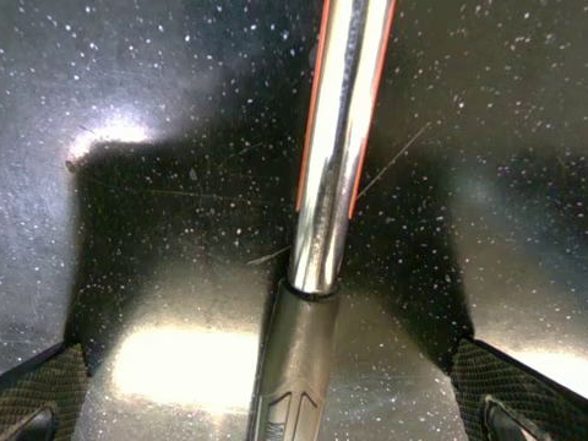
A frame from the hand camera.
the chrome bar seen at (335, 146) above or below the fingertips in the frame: Above.
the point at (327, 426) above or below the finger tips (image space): Below.
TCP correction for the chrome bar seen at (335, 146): Right 1.2 centimetres; up 5.2 centimetres.
